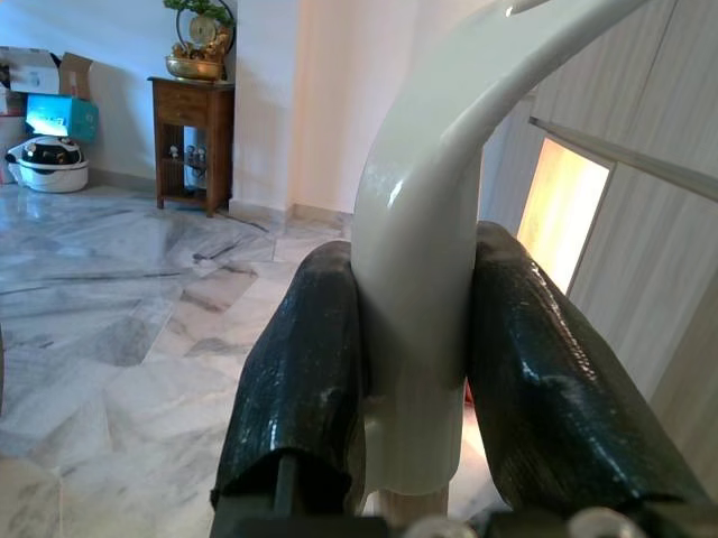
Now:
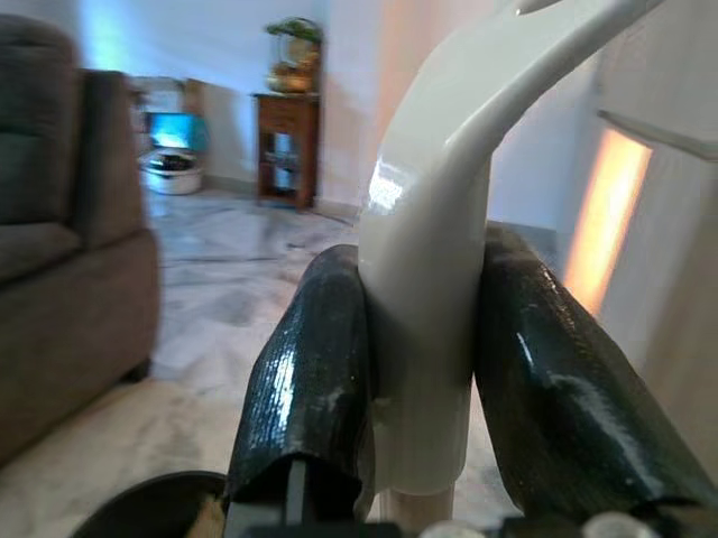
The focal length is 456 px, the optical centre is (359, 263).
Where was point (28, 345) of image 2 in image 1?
out of view
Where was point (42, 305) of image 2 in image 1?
out of view
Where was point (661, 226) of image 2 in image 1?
[632, 262]
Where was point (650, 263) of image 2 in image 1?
[621, 305]
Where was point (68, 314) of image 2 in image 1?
out of view
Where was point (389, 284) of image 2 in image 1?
moved
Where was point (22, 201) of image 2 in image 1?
out of view
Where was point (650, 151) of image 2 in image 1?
[604, 168]
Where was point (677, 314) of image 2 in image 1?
[664, 375]
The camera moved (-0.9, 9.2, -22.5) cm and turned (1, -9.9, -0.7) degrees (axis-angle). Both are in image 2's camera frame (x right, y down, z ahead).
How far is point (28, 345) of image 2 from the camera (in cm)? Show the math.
Same point in image 1: out of view, so can't triangulate
Depth by eye ≈ 89.1 cm
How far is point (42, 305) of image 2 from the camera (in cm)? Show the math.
Same point in image 1: out of view, so can't triangulate
Depth by eye ≈ 89.7 cm
